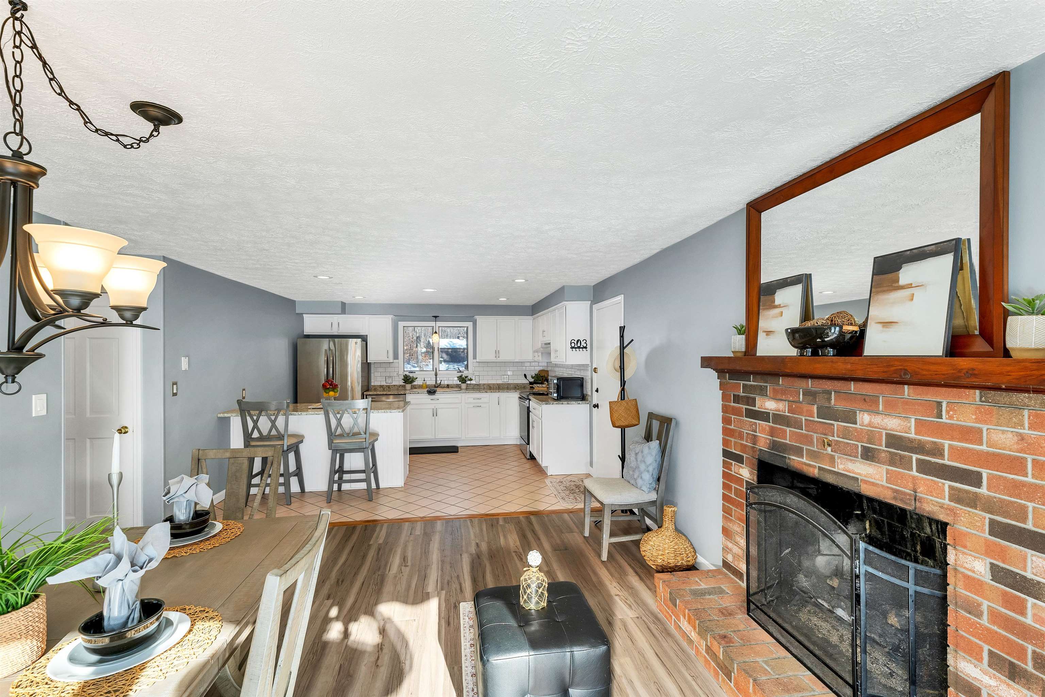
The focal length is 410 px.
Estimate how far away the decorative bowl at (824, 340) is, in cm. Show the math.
Opposite edges: (785, 333), (863, 333)
Real size ≈ 33.8 cm
Apparent size = 863 - 785 = 78 px
Depth = focal length × real size / apparent size = 410 × 33.8 / 78 = 177.7 cm
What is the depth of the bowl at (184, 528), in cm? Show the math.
Opposite edges: (163, 521), (210, 511)
Real size ≈ 20.8 cm
Apparent size = √((210 - 163)² + (521 - 511)²) = 48 px
Depth = focal length × real size / apparent size = 410 × 20.8 / 48 = 177.7 cm
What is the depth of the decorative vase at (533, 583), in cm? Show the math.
Opposite edges: (533, 550), (533, 610)
Real size ≈ 26.7 cm
Apparent size = 610 - 550 = 60 px
Depth = focal length × real size / apparent size = 410 × 26.7 / 60 = 182.4 cm
